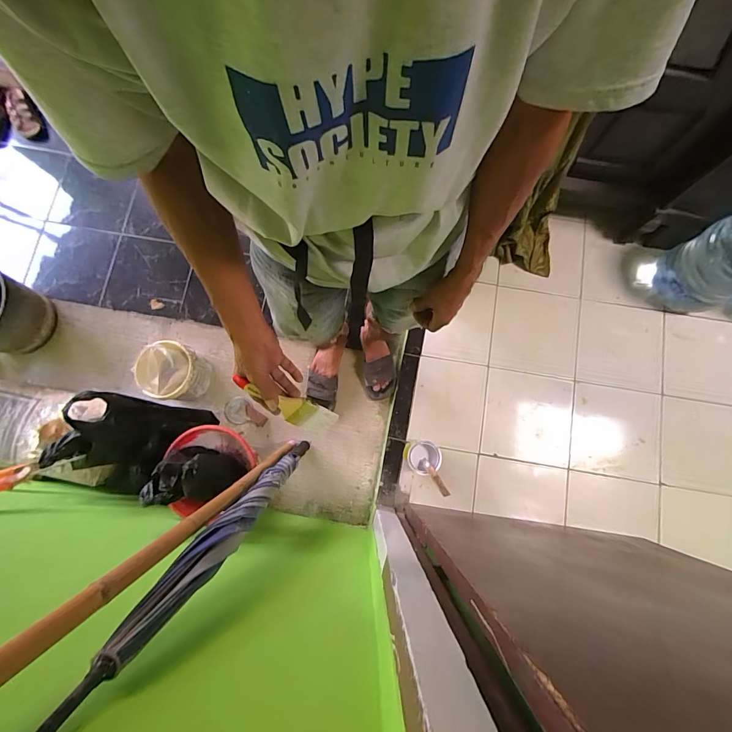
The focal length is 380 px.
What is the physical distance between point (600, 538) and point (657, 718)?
0.407 metres

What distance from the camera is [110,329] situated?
1396 millimetres

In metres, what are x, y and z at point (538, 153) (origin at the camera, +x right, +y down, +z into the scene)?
(0.170, -0.209, 0.376)

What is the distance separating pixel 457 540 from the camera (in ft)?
3.883

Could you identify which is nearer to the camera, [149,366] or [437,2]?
[437,2]

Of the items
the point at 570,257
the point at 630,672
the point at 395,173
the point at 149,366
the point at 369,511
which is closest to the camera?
the point at 395,173

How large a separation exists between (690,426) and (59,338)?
2465 mm

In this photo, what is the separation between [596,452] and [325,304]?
1162 millimetres

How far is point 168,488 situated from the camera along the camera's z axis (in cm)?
91.1

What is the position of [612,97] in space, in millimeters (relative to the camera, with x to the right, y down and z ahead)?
(184, -201, 285)

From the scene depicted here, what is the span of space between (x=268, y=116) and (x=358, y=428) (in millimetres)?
1188

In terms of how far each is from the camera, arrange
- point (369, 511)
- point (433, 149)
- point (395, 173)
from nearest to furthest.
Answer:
point (433, 149), point (395, 173), point (369, 511)

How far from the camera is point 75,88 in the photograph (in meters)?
0.256

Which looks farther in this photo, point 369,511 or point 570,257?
point 570,257

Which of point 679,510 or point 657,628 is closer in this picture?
point 657,628

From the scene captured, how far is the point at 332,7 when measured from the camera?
0.176 m

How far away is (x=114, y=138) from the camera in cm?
29.4

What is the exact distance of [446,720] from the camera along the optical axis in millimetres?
304

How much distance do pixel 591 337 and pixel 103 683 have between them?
154.7cm

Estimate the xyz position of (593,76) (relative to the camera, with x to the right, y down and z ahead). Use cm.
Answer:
(16.6, -21.1, 27.8)

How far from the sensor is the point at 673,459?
144.1 cm

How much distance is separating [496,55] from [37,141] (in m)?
2.014

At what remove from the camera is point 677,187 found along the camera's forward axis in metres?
1.192
